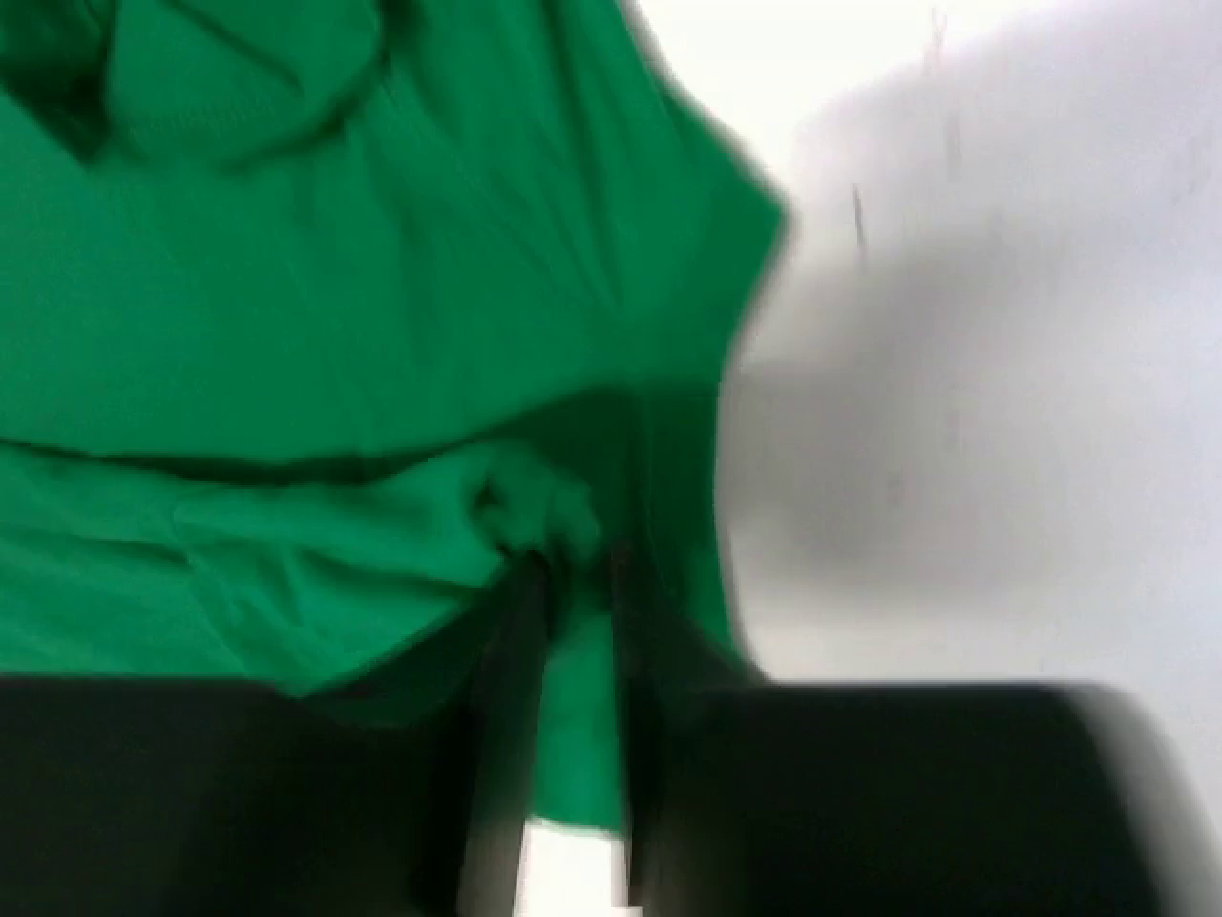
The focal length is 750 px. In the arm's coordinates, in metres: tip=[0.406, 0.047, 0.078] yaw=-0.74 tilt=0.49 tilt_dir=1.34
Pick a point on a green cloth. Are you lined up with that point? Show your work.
Green cloth: at (375, 281)
Spot straight below the gripper: (646, 432)
Error right in the picture ≈ -0.075 m
Error up in the picture ≈ 0.036 m
Picture right, in the arm's axes = (cos(yaw), sin(yaw)) = (cos(-0.74), sin(-0.74)) = (0.738, -0.674)
Picture up, in the arm's axes = (-sin(yaw), cos(yaw)) = (0.674, 0.738)
Move = error right * picture right + error up * picture up = -0.075 * (0.738, -0.674) + 0.036 * (0.674, 0.738) = (-0.031, 0.077) m
Goal = tip + move = (0.406, 0.047) + (-0.031, 0.077) = (0.375, 0.124) m
Distance to move = sqrt((-0.031)^2 + 0.077^2) = 0.083 m
Lined up (within 0.02 m)? 0.083 >= 0.02, so no
